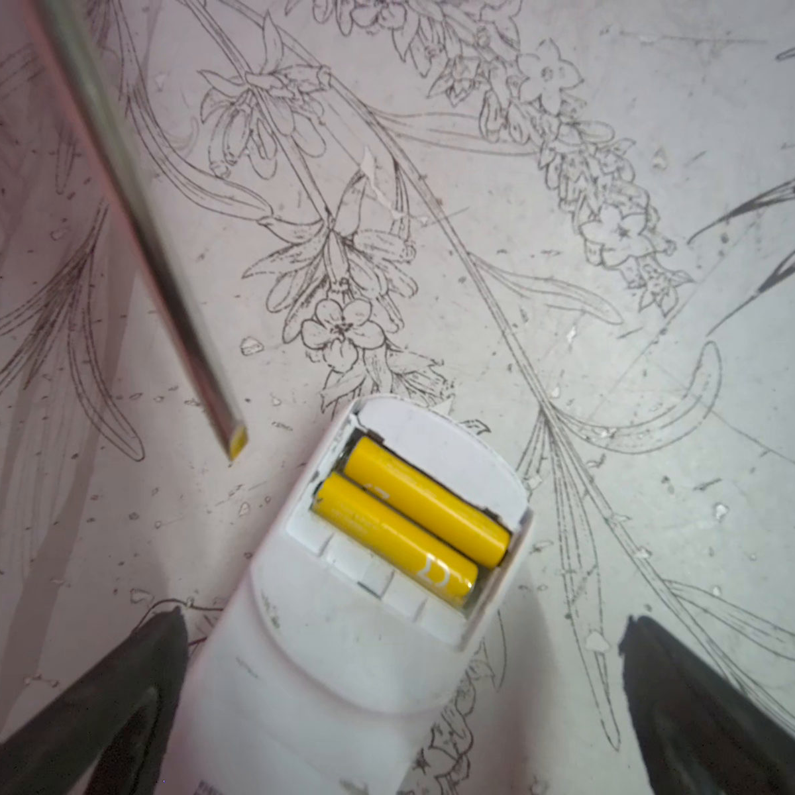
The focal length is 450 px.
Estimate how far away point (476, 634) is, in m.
0.105
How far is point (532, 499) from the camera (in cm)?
12.3
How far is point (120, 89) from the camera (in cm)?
14.3
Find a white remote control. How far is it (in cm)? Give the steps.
Position in the image: (341, 660)
Edge pixels: (244, 572), (455, 692)
Apparent size = sqrt((455 - 244)**2 + (692 - 572)**2) = 243 px
Real size ~ 5.6 cm
Distance from the camera = focal length * real size / apparent size = 450 * 5.6 / 243 = 10.4 cm
